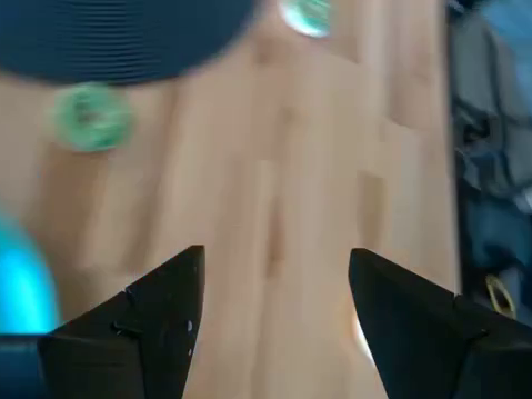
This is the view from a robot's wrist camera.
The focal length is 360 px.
Q1. Not the length, the width: how wide is the small green donut at (92, 116) in metres? A rough figure will do.
A1. 0.05 m

Q2. Find the depth of the small green donut at (92, 116). [metres] A rough figure will do.
A2. 0.25 m

